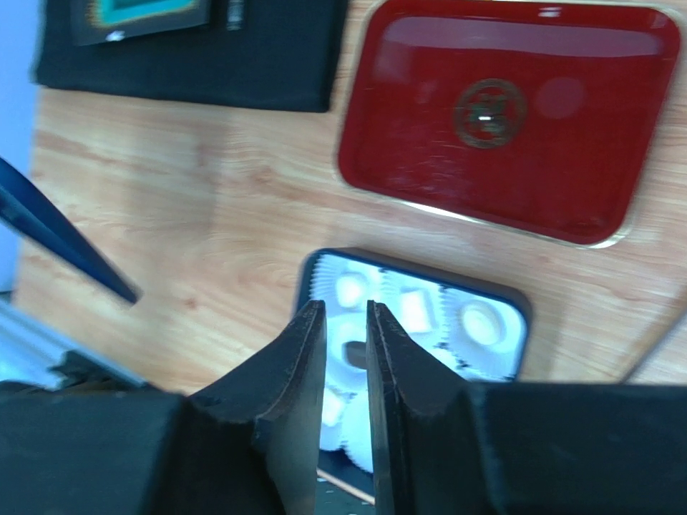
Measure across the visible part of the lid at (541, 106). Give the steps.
Real size ≈ 23.5 cm
Opposite edges: (360, 60), (651, 135)
Apparent size = √((651 - 360)² + (135 - 60)²) = 301 px
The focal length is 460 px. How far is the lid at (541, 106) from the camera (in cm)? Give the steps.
Depth = focal length × real size / apparent size = 460 × 23.5 / 301 = 35.9 cm
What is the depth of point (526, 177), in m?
0.357
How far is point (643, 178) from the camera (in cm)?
32.4
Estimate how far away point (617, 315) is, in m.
0.335
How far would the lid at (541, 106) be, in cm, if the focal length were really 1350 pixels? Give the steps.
Depth = focal length × real size / apparent size = 1350 × 23.5 / 301 = 105.4 cm
